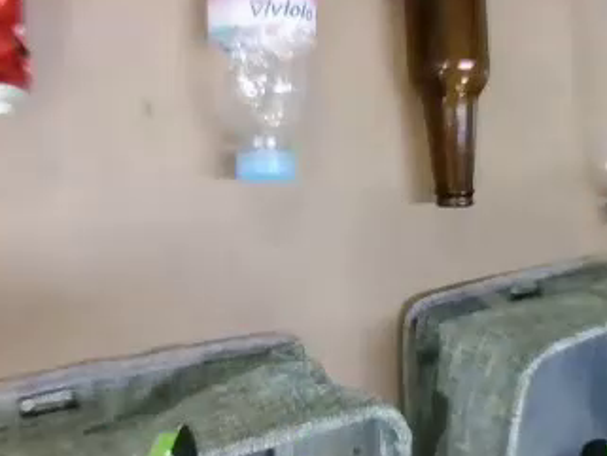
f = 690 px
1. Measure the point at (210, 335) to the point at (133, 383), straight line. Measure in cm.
5.6 cm
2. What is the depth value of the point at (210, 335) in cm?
40.5 cm
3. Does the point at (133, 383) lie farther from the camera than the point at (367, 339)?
no
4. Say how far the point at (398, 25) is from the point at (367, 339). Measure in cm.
21.5 cm
